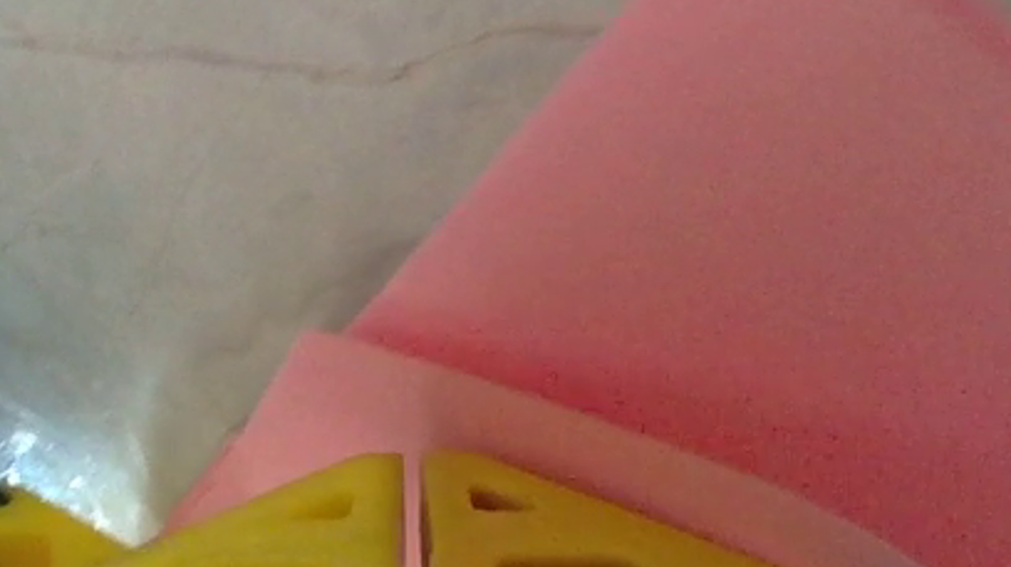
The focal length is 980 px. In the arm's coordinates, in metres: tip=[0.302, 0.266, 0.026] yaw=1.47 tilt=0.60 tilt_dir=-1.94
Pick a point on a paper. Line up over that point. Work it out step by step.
Paper: pixel (804, 288)
Going straight down, the gripper lands at: (487, 427)
Gap right in the picture: about 0.031 m
Gap up in the picture: about 0.028 m
Picture right, in the arm's axes = (cos(yaw), sin(yaw)) = (cos(1.47), sin(1.47)) = (0.101, 0.995)
Picture up, in the arm's axes = (-sin(yaw), cos(yaw)) = (-0.995, 0.101)
Move = gap right * picture right + gap up * picture up = 0.031 * (0.101, 0.995) + 0.028 * (-0.995, 0.101) = (-0.025, 0.034) m
Goal = tip + move = (0.302, 0.266) + (-0.025, 0.034) = (0.277, 0.300) m
Length of the move = sqrt((-0.025)^2 + 0.034^2) = 0.042 m
Already lined up (within 0.02 m)? 0.042 >= 0.02, so no
